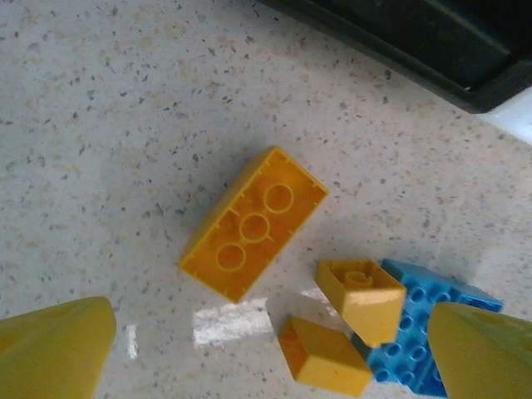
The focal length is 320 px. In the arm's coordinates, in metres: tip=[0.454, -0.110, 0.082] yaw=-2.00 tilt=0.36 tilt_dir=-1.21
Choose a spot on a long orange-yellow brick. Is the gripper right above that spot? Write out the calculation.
Long orange-yellow brick: pixel (253, 223)
Spot straight below the gripper: (243, 256)
Error right in the picture ≈ 0.005 m
Error up in the picture ≈ 0.013 m
Picture right, in the arm's axes = (cos(yaw), sin(yaw)) = (cos(-2.00), sin(-2.00)) = (-0.416, -0.909)
Picture up, in the arm's axes = (-sin(yaw), cos(yaw)) = (0.909, -0.416)
Move = error right · picture right + error up · picture up = 0.005 · (-0.416, -0.909) + 0.013 · (0.909, -0.416) = (0.010, -0.010) m
Target = tip + move = (0.454, -0.110) + (0.010, -0.010) = (0.464, -0.120) m
Distance to move = √(0.010² + (-0.010)²) = 0.014 m
Lined up (within 0.02 m)? 0.014 < 0.02, so yes
